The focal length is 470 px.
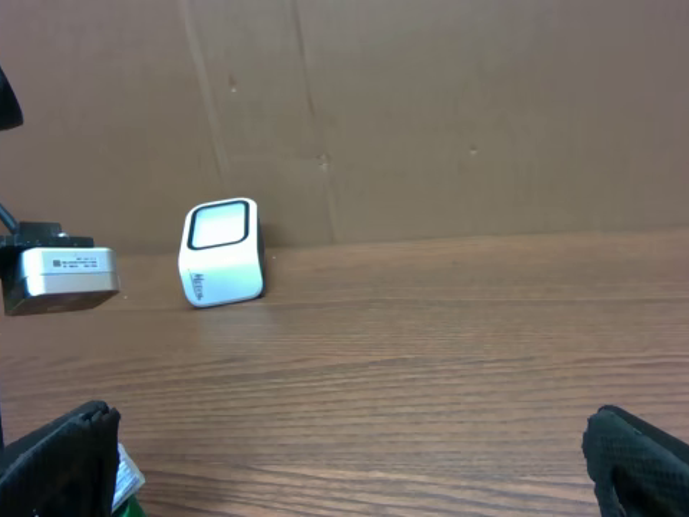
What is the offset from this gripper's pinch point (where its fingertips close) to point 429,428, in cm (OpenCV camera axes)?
(5.7, 8.7, 23.5)

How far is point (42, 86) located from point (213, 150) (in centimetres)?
25.9

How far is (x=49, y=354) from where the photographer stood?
1.650ft

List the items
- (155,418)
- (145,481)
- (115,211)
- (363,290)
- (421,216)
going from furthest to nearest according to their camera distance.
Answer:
(115,211) → (421,216) → (363,290) → (155,418) → (145,481)

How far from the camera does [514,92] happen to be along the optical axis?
527 mm

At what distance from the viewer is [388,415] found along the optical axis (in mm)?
348

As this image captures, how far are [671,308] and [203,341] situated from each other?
0.451 metres

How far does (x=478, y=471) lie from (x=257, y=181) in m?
0.477

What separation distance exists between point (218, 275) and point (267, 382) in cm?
16.7

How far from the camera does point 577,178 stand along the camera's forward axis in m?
0.554

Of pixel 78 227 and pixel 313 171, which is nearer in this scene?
pixel 313 171

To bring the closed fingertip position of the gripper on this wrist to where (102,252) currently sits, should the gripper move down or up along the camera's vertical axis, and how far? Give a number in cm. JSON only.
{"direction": "up", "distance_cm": 3.8}

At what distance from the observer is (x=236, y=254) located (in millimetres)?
524

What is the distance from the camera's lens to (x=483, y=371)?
14.79 inches

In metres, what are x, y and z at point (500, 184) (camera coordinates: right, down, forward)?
(0.196, -0.093, 0.577)

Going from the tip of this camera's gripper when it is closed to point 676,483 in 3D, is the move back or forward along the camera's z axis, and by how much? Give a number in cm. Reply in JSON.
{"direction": "back", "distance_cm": 2.8}

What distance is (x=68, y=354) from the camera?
500 mm

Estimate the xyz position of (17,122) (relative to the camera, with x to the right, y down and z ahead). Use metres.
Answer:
(-0.152, -0.063, 0.221)

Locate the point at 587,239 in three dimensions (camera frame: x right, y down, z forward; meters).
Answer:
(0.301, -0.024, 0.561)

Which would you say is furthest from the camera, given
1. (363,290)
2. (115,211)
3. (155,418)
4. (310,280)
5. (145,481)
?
(115,211)

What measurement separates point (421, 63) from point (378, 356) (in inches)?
13.47

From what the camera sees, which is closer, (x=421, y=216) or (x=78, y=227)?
(x=421, y=216)

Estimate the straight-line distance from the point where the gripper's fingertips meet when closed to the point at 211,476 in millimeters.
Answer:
273

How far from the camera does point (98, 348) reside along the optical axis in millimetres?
500

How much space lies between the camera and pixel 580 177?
552 millimetres

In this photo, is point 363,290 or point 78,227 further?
point 78,227

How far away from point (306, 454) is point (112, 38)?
0.570 m
